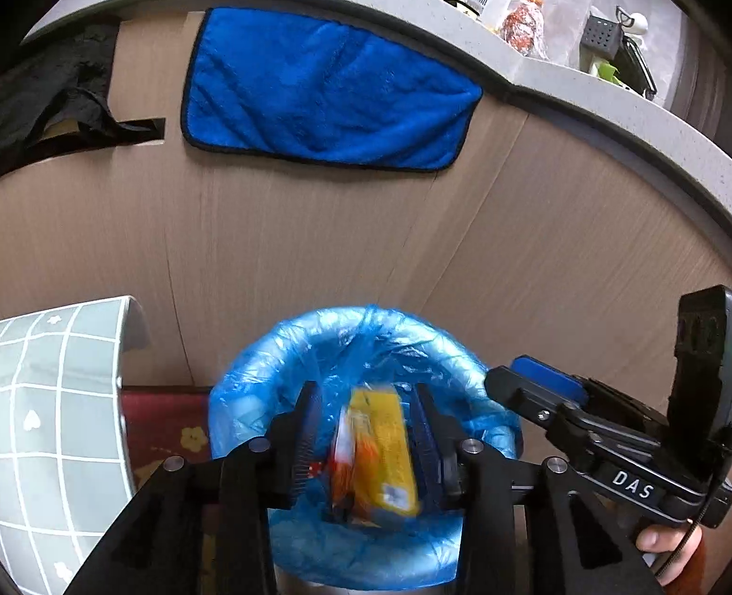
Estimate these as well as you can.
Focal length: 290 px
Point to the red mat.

(169, 424)

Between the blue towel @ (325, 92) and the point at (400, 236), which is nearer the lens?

blue towel @ (325, 92)

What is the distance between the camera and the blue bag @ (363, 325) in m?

0.26

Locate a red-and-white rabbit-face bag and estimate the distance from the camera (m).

No red-and-white rabbit-face bag visible.

